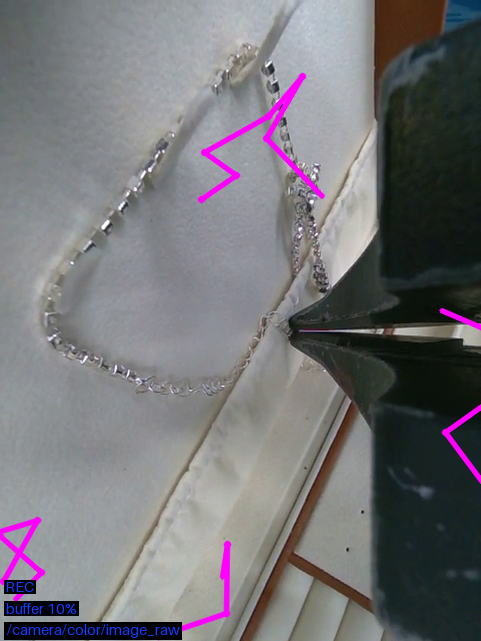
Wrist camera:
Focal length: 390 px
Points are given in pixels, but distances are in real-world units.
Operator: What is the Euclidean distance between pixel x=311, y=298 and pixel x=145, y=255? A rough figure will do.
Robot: Straight line: 8 centimetres.
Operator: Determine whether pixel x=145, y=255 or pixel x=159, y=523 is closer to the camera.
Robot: That would be pixel x=145, y=255.
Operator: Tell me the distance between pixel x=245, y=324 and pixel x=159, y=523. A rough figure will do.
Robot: Estimated: 6 centimetres.
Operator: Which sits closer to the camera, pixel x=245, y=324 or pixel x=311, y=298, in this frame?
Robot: The nearer one is pixel x=245, y=324.
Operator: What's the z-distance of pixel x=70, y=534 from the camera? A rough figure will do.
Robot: Pixel x=70, y=534 sits about 8 centimetres away.
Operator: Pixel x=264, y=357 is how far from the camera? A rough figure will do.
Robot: 13 centimetres, roughly.
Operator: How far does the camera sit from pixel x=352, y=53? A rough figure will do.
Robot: 11 centimetres from the camera.
